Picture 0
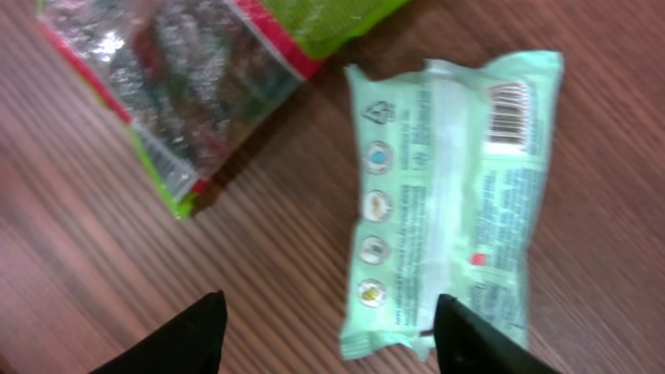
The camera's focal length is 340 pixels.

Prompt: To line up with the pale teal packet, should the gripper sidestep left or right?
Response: right

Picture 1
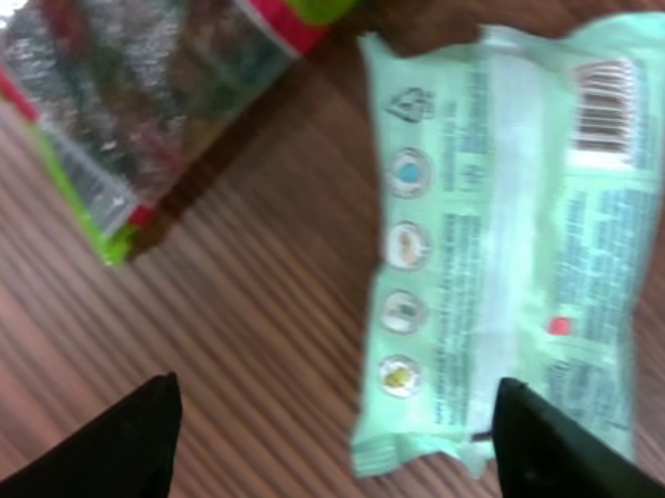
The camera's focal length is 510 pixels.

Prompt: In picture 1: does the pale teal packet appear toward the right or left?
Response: right

